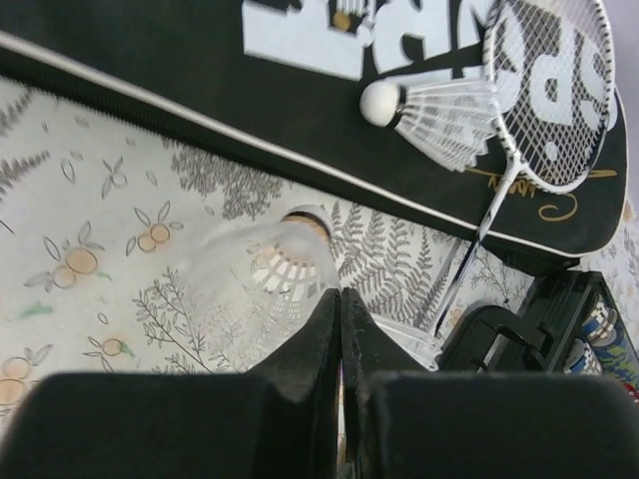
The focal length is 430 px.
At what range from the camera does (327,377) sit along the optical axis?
7.4 cm

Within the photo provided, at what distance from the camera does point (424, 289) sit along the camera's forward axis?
1.062 ft

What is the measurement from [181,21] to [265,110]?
0.056 meters

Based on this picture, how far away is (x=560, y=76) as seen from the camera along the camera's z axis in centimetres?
41.4

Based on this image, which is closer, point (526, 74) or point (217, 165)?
point (217, 165)

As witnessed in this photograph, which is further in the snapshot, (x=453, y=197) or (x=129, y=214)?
(x=453, y=197)

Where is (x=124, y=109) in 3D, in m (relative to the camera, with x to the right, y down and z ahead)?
(-0.088, -0.059, 0.201)

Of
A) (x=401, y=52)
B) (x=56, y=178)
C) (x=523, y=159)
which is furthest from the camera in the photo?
(x=523, y=159)

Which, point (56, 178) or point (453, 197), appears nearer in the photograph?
point (56, 178)

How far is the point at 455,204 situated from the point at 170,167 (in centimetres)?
20.5

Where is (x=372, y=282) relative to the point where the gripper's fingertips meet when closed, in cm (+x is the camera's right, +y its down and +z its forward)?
(2.9, 1.0, 14.7)

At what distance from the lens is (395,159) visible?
28.8 centimetres

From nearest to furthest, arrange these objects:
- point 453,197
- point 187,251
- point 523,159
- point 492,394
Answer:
1. point 492,394
2. point 187,251
3. point 453,197
4. point 523,159

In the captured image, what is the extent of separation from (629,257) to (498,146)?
327mm

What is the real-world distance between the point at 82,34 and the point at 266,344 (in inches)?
6.74

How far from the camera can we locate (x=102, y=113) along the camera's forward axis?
207mm

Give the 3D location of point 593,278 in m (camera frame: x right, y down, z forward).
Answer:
(0.245, 0.035, 0.370)

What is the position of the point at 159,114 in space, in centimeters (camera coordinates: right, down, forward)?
(-7.4, -5.8, 20.5)

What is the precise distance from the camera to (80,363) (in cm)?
20.1

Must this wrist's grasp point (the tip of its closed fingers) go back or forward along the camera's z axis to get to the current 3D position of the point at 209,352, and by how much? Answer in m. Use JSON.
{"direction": "forward", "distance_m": 0.085}

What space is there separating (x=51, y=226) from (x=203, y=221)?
68mm

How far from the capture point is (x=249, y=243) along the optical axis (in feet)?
0.800

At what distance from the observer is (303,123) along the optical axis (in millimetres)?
246

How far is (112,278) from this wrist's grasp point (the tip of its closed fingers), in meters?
0.122

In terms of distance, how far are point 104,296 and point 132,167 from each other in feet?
0.208

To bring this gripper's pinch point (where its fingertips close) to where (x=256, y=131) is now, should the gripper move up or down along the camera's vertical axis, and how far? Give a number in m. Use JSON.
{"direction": "up", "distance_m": 0.077}

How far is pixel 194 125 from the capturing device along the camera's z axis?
0.213 m
